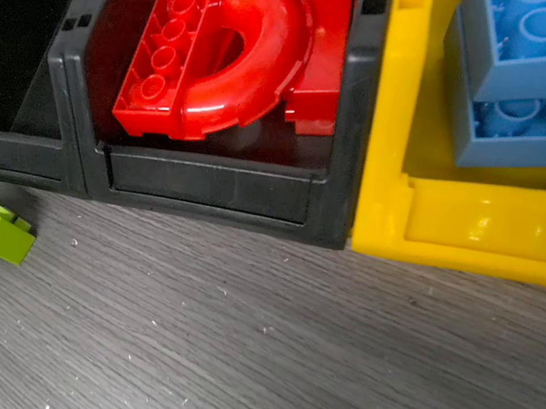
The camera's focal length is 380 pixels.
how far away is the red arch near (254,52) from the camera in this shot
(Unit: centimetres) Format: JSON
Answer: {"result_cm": 18}
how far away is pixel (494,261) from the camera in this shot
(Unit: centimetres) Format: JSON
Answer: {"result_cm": 14}
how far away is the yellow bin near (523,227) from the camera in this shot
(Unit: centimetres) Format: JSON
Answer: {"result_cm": 14}
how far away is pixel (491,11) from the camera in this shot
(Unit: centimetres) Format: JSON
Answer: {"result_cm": 16}
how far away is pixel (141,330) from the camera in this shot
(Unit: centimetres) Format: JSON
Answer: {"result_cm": 18}
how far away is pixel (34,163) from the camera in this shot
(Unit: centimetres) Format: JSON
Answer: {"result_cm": 18}
